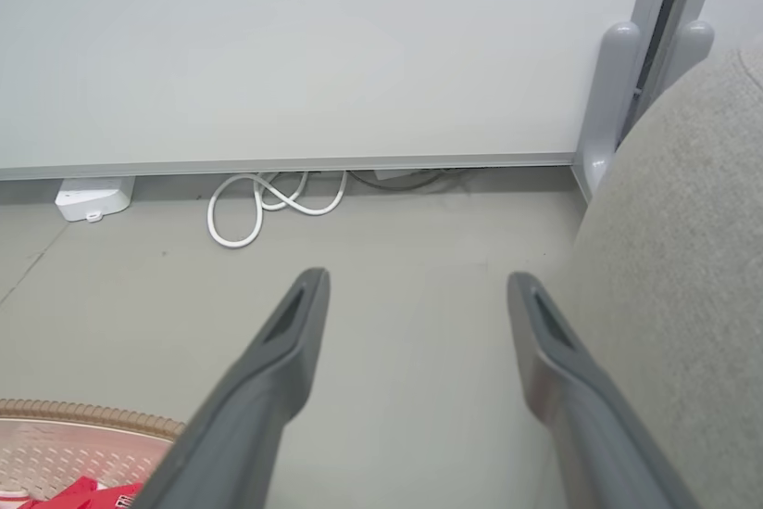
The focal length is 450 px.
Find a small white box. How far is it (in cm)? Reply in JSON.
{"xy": [94, 200], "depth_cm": 64.7}
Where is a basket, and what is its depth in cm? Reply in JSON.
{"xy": [17, 413], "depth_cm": 28.9}
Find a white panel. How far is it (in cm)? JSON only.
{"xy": [249, 42], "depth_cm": 49.2}
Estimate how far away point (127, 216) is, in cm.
65.7
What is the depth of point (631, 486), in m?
0.06
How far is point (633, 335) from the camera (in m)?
0.22
